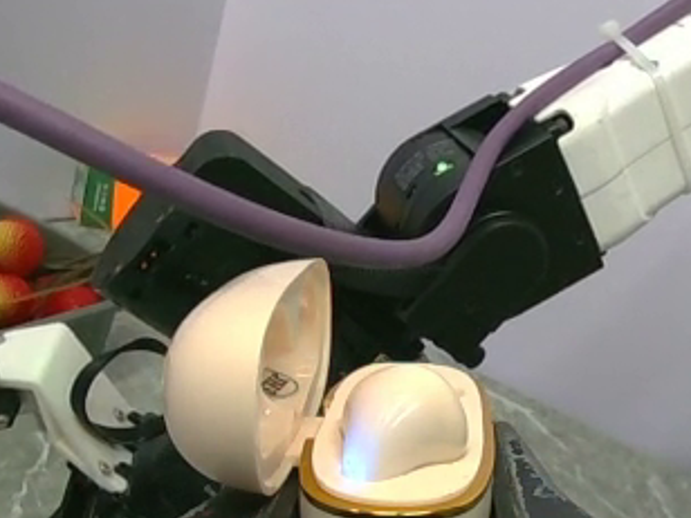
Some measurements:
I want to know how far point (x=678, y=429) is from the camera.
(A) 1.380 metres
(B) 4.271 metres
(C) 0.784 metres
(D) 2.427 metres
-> (C) 0.784 metres
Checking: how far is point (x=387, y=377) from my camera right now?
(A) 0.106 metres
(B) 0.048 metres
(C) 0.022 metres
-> (A) 0.106 metres
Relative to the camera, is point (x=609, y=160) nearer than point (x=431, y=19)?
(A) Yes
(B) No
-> (A) Yes
